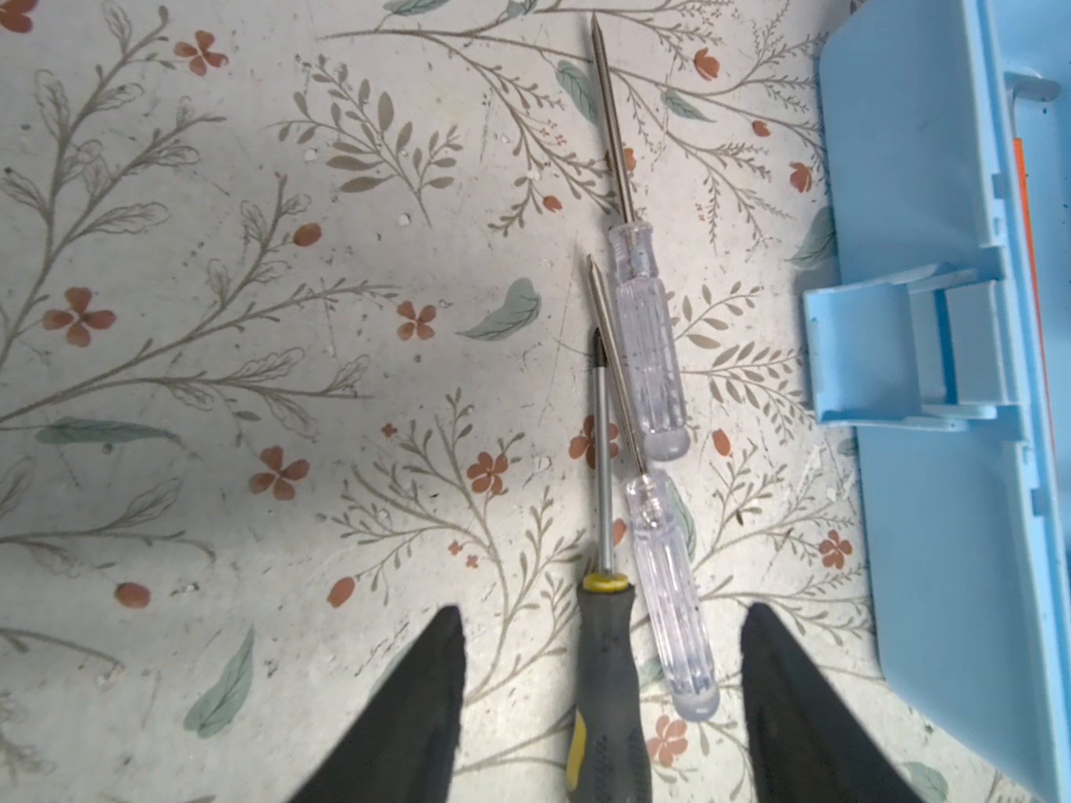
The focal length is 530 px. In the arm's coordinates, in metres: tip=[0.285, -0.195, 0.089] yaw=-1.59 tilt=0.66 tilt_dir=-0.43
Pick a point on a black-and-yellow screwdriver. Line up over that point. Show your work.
Black-and-yellow screwdriver: at (608, 694)
Spot straight below the gripper: (522, 539)
Error right in the picture ~ 0.024 m
Error up in the picture ~ -0.039 m
Picture right, in the arm's axes = (cos(yaw), sin(yaw)) = (cos(-1.59), sin(-1.59)) = (-0.019, -1.000)
Picture up, in the arm's axes = (-sin(yaw), cos(yaw)) = (1.000, -0.019)
Move = error right * picture right + error up * picture up = 0.024 * (-0.019, -1.000) + (-0.039) * (1.000, -0.019) = (-0.039, -0.023) m
New position = tip + move = (0.285, -0.195) + (-0.039, -0.023) = (0.246, -0.218) m
Length of the move = sqrt((-0.039)**2 + (-0.023)**2) = 0.045 m
Lined up before the move (within 0.02 m)? 0.045 >= 0.02, so no
